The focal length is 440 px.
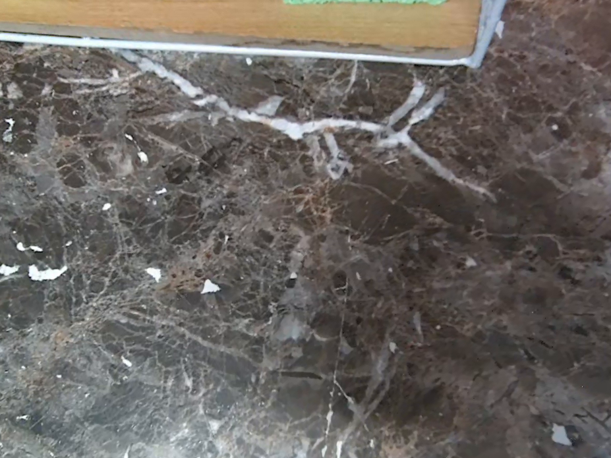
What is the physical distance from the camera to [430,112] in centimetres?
20.5

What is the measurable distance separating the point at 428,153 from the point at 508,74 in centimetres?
4.6

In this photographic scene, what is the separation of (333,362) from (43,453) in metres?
0.142

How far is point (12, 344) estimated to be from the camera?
0.203 meters

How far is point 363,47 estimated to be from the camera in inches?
7.97

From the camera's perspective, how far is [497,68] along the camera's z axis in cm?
20.5

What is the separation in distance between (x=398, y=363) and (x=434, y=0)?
0.461 ft

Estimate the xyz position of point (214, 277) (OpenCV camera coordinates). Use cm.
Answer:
(-4.3, 2.2, 20.0)

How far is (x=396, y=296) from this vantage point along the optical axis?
0.627 feet

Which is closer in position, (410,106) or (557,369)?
(557,369)

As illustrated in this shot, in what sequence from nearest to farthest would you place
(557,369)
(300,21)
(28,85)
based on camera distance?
(557,369) < (300,21) < (28,85)

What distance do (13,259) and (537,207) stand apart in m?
0.245

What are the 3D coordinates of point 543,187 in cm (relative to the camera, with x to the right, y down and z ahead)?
(9.6, -1.5, 19.4)

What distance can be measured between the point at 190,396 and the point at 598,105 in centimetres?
20.6

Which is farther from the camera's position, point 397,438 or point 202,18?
point 202,18

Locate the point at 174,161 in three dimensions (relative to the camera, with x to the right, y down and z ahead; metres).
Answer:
(-0.064, -0.030, 0.213)

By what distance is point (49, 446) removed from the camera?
0.192 metres

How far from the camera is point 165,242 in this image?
0.205 metres

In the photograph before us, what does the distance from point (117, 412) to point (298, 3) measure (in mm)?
191

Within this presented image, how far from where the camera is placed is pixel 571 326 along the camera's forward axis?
182mm

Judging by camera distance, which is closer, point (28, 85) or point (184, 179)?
point (184, 179)

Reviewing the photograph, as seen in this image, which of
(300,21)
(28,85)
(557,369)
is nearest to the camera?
(557,369)

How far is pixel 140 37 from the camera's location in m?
0.218
